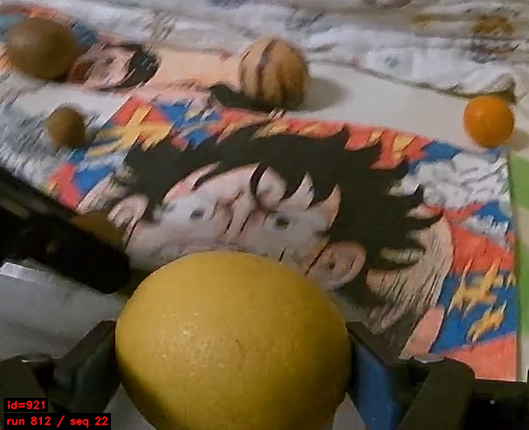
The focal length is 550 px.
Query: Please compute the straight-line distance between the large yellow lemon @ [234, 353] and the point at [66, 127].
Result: roughly 10.6 in
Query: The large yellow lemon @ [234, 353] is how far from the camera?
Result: roughly 4.3 in
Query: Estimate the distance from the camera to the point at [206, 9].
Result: roughly 17.1 in
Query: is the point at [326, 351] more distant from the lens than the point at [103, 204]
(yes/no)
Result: no
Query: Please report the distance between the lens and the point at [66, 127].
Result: roughly 13.2 in
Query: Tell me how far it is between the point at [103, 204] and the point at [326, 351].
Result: roughly 8.5 in
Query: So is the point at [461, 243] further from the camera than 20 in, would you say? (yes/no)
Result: no
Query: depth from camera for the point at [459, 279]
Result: roughly 9.7 in
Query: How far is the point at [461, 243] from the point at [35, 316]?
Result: roughly 8.1 in
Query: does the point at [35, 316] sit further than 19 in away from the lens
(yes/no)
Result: no
